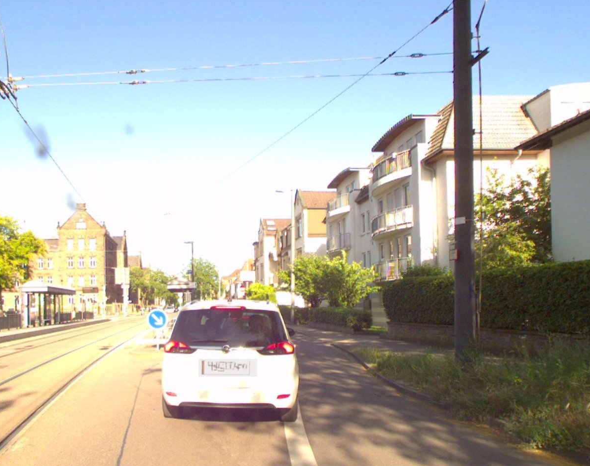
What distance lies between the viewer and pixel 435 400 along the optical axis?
7850 millimetres

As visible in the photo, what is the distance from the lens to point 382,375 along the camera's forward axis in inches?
409

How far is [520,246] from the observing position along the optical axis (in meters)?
19.3

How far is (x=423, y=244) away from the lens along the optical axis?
2660cm

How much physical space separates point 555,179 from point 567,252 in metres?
2.60

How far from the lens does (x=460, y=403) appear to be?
279 inches

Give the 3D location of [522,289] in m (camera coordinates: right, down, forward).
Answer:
(5.23, 1.41, 12.59)

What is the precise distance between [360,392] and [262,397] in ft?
11.5

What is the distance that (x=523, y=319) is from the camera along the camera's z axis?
41.6 feet

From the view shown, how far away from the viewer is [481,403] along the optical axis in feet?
21.7

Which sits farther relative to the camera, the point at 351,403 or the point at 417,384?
the point at 417,384

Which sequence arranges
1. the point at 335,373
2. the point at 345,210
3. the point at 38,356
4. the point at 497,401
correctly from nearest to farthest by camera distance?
1. the point at 497,401
2. the point at 335,373
3. the point at 38,356
4. the point at 345,210

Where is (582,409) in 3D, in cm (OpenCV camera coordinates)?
(305, 193, 570)

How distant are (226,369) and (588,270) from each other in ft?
28.0

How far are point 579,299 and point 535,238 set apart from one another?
34.1 feet

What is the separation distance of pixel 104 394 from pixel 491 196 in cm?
1766

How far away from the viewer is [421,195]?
88.5 ft

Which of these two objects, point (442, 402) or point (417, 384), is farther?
point (417, 384)

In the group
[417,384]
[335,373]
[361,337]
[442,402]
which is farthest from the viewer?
[361,337]

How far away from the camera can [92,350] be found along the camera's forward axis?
52.2 feet

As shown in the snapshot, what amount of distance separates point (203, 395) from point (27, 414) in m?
2.85

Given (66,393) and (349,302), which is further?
(349,302)

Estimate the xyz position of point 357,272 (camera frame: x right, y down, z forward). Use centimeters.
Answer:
(416, 296, 3574)
